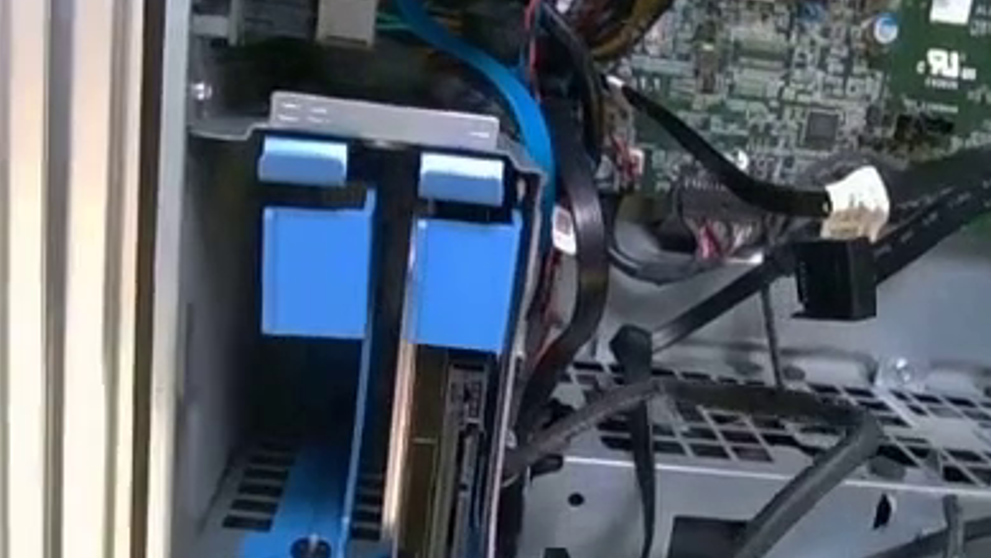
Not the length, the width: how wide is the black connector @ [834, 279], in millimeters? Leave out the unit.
14
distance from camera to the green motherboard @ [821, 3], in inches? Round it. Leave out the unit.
13
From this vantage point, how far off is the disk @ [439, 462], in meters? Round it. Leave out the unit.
0.22
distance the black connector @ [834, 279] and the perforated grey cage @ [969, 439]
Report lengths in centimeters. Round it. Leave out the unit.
19
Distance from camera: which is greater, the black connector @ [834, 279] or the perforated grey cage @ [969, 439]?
perforated grey cage
